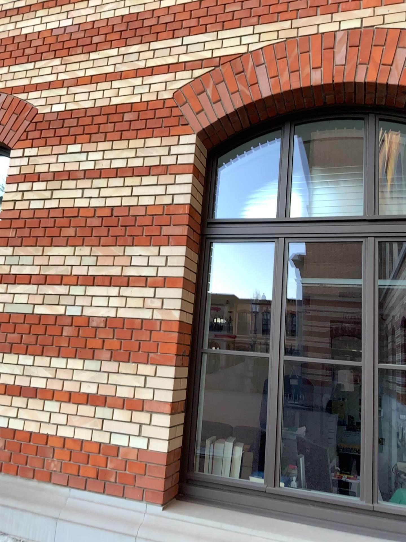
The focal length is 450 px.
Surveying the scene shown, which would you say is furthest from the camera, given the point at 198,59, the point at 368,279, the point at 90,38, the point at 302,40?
the point at 90,38

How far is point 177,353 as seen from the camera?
111 inches

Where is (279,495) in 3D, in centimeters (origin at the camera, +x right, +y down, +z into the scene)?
(45, 135, 263)

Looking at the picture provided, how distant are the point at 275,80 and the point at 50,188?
5.86ft

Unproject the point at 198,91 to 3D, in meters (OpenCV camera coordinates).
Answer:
(-0.02, -1.22, 3.14)

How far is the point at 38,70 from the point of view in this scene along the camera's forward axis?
3688 millimetres

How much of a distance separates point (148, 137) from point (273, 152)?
113 centimetres

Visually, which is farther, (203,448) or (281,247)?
(203,448)

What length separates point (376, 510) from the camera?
2492mm

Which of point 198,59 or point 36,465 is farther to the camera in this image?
point 198,59

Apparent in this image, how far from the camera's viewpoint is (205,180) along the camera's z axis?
3188mm

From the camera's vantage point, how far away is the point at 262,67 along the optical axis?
3027 millimetres

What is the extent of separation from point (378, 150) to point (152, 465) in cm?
245

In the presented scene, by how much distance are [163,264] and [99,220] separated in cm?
61

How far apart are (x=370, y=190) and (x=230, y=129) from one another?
3.49ft

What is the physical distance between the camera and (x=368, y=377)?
2.65m

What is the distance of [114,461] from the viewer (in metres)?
2.74

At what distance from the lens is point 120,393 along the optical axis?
2838 mm

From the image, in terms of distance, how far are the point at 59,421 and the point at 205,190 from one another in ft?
6.00

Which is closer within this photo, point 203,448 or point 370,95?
point 370,95

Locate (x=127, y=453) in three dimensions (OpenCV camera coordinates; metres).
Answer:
(-0.46, 1.14, 2.73)

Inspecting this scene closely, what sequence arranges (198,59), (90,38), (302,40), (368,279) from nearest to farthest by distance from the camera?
(368,279) < (302,40) < (198,59) < (90,38)

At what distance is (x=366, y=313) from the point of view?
2721 millimetres
